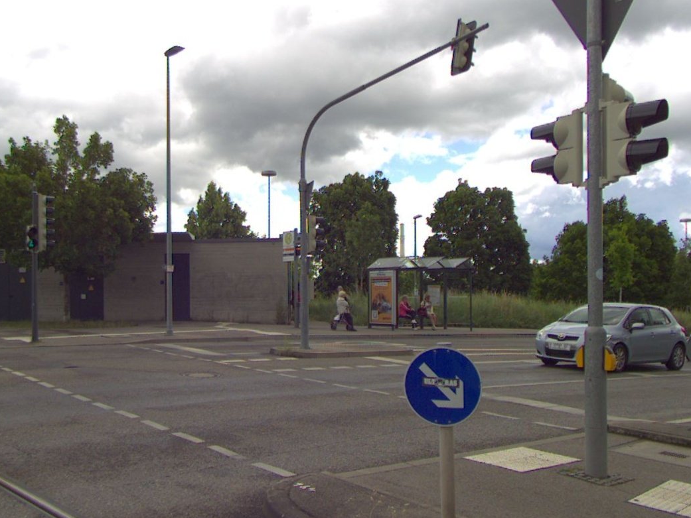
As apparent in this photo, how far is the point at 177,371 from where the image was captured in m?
11.9

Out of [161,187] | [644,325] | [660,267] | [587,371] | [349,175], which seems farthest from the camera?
[660,267]

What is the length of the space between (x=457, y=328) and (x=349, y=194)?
750 inches

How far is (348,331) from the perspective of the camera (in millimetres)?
21930

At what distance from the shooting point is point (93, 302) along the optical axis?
86.8 feet

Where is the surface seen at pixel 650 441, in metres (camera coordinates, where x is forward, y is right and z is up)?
(7.37, 3.12, -1.84)

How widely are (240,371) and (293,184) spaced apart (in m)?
5.31

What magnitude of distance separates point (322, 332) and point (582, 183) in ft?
52.1

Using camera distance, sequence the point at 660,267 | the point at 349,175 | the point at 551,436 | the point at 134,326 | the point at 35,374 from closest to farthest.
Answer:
the point at 551,436 < the point at 35,374 < the point at 134,326 < the point at 349,175 < the point at 660,267

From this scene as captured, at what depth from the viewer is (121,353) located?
14563mm

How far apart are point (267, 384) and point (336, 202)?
33085 mm

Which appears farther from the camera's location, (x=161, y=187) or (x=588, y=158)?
(x=161, y=187)

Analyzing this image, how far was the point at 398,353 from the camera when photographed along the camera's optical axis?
16.5 metres

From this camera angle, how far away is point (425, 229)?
4724cm

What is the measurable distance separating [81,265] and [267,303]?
26.1 feet

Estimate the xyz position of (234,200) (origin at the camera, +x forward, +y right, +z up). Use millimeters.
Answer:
(45981, -7890, 4010)

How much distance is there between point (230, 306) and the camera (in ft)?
88.3

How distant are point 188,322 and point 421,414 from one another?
71.1 feet

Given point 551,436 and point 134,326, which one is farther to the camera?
point 134,326

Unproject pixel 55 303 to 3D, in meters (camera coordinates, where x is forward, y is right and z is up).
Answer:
(26.42, -12.39, -1.81)

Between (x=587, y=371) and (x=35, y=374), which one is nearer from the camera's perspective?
(x=587, y=371)

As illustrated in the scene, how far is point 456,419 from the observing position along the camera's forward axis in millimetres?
3623

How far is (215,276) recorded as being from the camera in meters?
26.9
